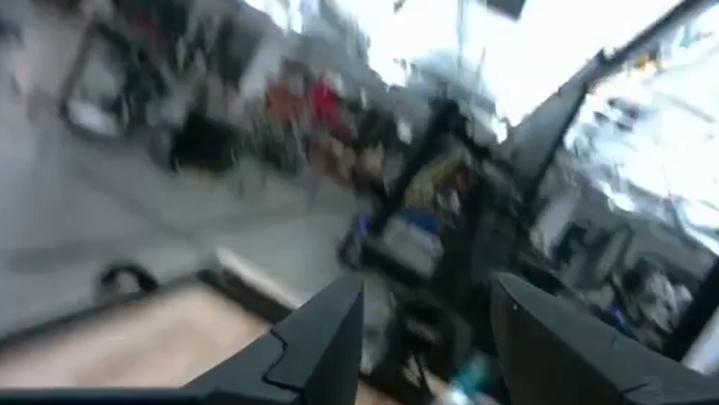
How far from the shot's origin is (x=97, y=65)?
3872mm

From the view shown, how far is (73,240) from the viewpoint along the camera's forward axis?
198.2 centimetres

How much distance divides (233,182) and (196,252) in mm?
1142

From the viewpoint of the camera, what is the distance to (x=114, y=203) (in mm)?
2374

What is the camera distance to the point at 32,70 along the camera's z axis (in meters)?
3.432

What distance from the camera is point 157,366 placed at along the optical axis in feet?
1.566

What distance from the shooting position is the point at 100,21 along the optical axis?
376.1cm

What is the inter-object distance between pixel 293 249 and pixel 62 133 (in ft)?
4.813

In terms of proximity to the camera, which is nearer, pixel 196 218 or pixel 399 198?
pixel 399 198

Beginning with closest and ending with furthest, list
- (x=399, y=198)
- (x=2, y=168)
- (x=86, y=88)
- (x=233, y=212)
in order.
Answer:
(x=399, y=198)
(x=2, y=168)
(x=233, y=212)
(x=86, y=88)

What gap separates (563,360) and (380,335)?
70.2 centimetres

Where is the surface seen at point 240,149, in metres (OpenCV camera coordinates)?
(-0.969, -0.430, 3.945)

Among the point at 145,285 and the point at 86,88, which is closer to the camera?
the point at 145,285

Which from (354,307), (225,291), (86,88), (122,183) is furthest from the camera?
(86,88)

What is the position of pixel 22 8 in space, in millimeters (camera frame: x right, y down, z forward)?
(-2556, -1478, 3733)

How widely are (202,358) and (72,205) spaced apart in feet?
6.689

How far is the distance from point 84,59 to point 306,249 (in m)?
2.417

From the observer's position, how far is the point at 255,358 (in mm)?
67

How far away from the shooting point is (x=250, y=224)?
2.908 m

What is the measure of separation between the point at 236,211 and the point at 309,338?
9.845ft

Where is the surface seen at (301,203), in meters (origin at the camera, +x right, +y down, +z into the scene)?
(-0.436, 0.012, 3.663)

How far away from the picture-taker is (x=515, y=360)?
8.9cm

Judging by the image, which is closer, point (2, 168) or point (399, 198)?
point (399, 198)
